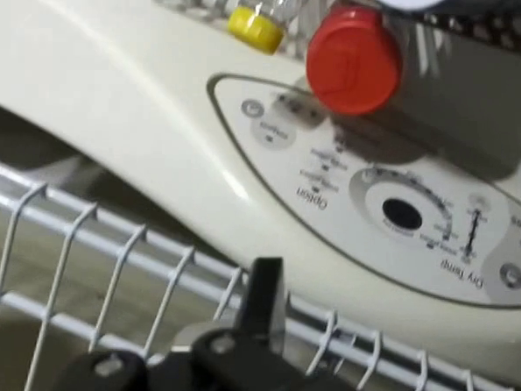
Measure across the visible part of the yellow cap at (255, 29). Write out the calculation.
True size: about 3.5 cm
Edge pixels: (230, 16), (280, 43)
Size in the image = sqrt((280 - 230)^2 + (43 - 16)^2) = 57 px
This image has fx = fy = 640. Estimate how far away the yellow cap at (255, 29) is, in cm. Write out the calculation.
Distance from the camera = focal length * true size / size in the image = 640 * 3.5 / 57 = 39.3 cm
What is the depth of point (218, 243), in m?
0.480
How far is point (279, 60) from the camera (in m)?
0.540
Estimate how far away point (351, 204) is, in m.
0.485
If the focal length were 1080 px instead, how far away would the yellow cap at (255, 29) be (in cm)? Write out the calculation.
Distance from the camera = focal length * true size / size in the image = 1080 * 3.5 / 57 = 66.3 cm
